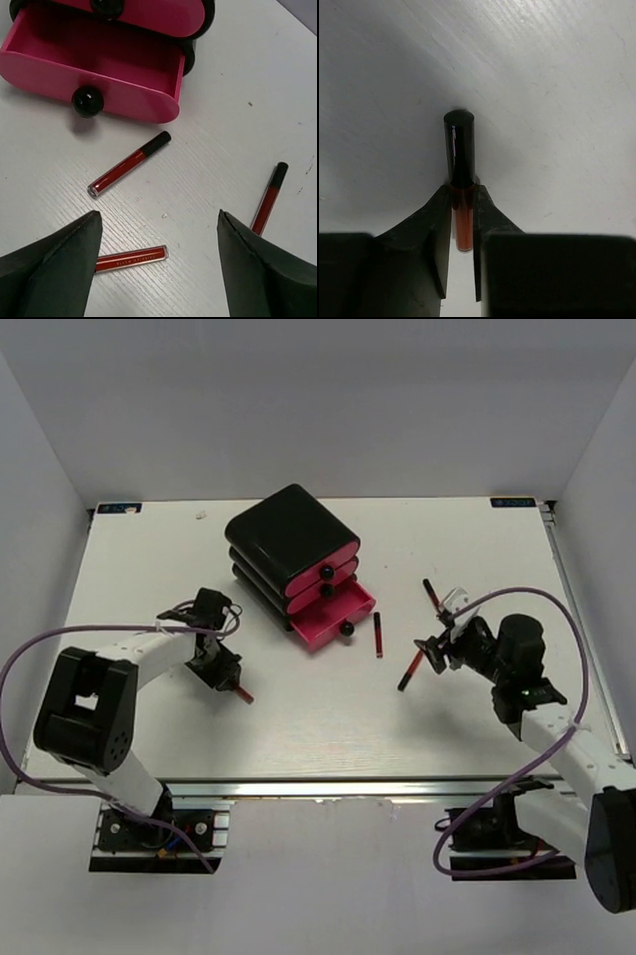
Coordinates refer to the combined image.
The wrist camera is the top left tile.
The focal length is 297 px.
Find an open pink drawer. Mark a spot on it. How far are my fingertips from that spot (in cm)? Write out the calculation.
Where the fingertips would meet: at (158, 218), depth ≈ 14.9 cm
Open pink drawer: at (43, 79), depth ≈ 28.2 cm
Ahead = object depth − fingertip depth = 28.2 − 14.9 = 13.3 cm
Right of the fingertips ≈ -11.7 cm
Down from the fingertips ≈ -11.9 cm
Straight-line distance = √(ahead² + right² + down²) = √(13.3² + (-11.7)² + (-11.9)²) = 21.3 cm
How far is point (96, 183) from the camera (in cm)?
28.4
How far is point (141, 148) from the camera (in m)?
0.31
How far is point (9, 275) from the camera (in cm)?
7.0
